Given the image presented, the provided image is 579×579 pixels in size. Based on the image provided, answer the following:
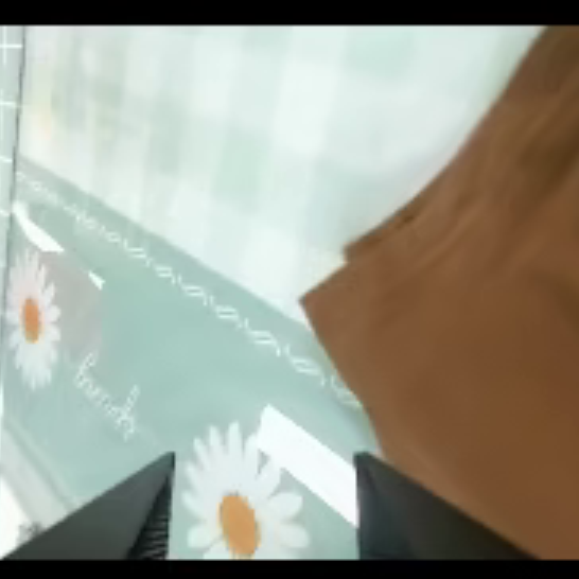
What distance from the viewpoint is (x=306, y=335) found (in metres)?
0.364

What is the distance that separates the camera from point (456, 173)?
0.285 m

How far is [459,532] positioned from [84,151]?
0.478 metres

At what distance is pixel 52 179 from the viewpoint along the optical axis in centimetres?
60.6

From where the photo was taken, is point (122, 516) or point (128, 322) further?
point (128, 322)

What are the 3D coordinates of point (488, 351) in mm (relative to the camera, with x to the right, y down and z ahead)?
(74, 23, 274)

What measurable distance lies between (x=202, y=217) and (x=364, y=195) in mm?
135

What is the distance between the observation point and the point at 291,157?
0.365m

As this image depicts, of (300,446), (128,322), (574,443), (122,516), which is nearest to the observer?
(122,516)

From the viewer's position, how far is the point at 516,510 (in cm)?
26.9

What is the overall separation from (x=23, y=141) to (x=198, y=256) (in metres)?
0.302

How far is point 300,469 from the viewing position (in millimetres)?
373

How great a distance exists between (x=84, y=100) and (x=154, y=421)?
0.246 metres

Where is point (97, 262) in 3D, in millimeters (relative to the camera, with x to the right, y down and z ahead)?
(-146, -21, 549)

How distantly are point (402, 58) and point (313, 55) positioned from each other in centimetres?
5.7

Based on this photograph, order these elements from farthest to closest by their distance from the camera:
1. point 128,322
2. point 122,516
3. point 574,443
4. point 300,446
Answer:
1. point 128,322
2. point 300,446
3. point 574,443
4. point 122,516

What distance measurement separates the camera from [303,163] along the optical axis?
0.358 m

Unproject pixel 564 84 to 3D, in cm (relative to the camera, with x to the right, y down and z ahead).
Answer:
(9.1, -6.7, 25.0)

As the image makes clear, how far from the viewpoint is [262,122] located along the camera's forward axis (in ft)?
1.251

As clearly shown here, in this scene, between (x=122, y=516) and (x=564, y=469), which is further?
(x=564, y=469)

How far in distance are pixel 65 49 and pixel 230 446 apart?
345mm

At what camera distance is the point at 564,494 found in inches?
10.03

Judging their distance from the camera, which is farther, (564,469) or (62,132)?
(62,132)
